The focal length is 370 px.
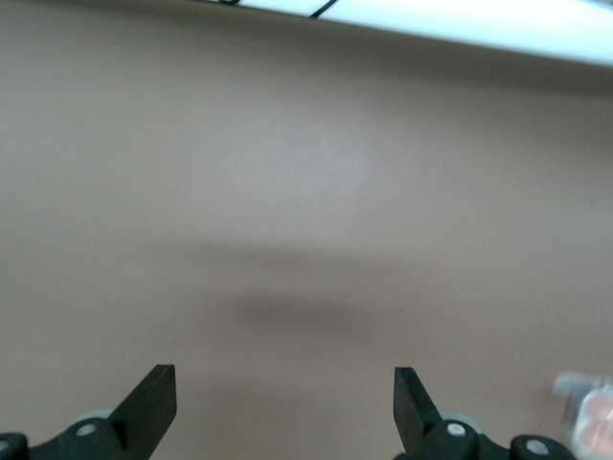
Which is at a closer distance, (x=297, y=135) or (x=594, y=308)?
(x=297, y=135)

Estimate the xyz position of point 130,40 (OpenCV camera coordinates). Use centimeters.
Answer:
(-24.7, -26.7, 50.8)

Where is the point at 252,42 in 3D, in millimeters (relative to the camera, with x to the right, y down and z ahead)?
(-79, -266, 512)

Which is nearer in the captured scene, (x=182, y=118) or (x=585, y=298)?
(x=182, y=118)

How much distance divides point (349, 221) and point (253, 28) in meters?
0.300

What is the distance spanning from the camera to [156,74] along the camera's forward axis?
512mm

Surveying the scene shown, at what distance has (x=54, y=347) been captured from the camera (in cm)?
54.4

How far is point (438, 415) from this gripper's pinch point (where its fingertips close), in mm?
71

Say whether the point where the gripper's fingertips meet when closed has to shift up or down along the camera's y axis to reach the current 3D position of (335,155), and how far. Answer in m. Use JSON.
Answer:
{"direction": "up", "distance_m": 0.174}

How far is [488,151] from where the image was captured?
1.750ft

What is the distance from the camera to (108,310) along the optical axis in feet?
1.775

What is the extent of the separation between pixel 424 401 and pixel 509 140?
1.700 ft

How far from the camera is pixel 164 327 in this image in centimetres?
54.5

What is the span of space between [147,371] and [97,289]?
14.1 centimetres

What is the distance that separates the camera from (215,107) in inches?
20.42

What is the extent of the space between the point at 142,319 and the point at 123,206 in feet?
0.548

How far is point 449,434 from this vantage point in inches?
3.99

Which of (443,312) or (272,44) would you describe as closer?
(272,44)

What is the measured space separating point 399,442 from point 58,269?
0.572 metres

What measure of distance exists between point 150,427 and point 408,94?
51.5 centimetres

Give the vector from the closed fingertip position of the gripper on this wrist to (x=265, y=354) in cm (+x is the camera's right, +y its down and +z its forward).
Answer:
(-5.5, 11.6, 38.8)

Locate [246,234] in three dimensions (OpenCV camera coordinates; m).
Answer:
(-0.091, 0.000, 0.536)

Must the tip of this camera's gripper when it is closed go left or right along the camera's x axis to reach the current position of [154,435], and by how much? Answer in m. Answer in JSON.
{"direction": "left", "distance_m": 0.045}

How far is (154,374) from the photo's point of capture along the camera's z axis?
14.1 cm

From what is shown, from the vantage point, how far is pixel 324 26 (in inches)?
20.15
